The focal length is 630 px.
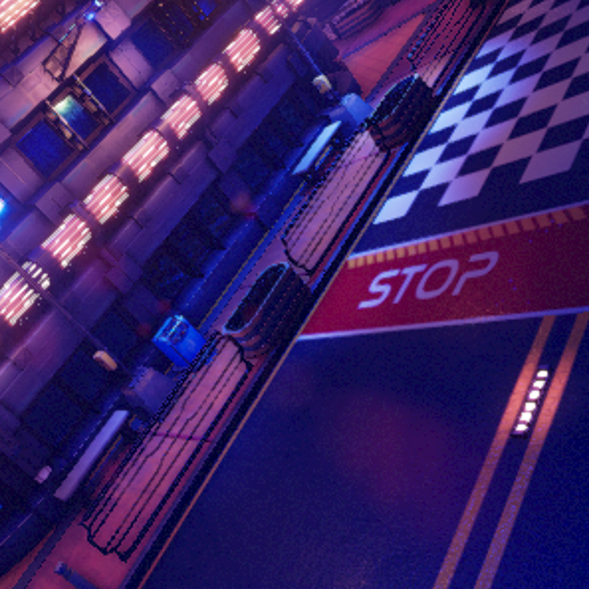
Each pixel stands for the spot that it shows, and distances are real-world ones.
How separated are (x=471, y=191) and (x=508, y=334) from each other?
4.88 metres

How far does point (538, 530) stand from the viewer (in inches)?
300

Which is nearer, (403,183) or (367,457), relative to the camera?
(367,457)

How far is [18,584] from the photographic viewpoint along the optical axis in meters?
13.0

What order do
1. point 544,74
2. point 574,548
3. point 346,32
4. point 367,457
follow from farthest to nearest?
point 346,32
point 544,74
point 367,457
point 574,548

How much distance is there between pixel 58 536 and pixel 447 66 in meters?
17.1

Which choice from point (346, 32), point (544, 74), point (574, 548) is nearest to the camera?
point (574, 548)

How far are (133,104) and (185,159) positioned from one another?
2.06m

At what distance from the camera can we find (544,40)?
1789 centimetres

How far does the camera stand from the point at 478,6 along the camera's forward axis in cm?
2286

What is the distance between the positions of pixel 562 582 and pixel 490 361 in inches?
144

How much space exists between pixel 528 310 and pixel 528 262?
1.21 meters

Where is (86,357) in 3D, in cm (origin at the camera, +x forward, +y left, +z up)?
(1588, 550, -168)

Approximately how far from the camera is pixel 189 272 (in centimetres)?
1822

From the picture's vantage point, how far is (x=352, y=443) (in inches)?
415

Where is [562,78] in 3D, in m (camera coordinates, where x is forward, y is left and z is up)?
(15.69, -5.80, 4.79)

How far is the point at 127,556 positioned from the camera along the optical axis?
11364 mm

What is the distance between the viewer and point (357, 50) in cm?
2935

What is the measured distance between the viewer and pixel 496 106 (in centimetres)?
1672

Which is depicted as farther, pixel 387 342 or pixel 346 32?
pixel 346 32

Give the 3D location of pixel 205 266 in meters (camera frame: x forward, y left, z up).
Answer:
(18.47, 2.72, 0.78)

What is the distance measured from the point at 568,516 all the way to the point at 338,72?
2138cm

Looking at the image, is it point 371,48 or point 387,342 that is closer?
point 387,342
